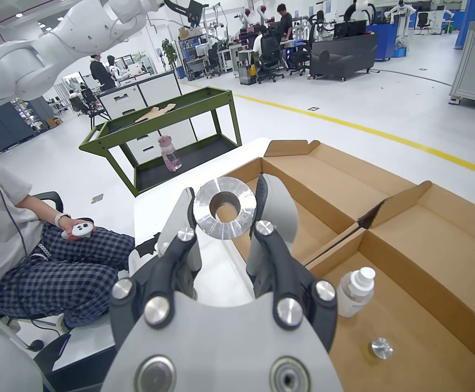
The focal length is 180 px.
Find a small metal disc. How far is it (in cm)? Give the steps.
Pixel: (380, 349)
Opposite edges: (373, 340), (387, 358)
Size in the image = sqrt((387 - 373)^2 + (358 - 340)^2) = 23 px
Real size ≈ 2.4 cm
Depth = focal length * real size / size in the image = 180 * 2.4 / 23 = 18.8 cm
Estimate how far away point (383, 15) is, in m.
2.896
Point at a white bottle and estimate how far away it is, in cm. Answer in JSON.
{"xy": [356, 293], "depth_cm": 20.6}
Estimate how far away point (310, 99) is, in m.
2.627
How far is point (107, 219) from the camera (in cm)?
155.3
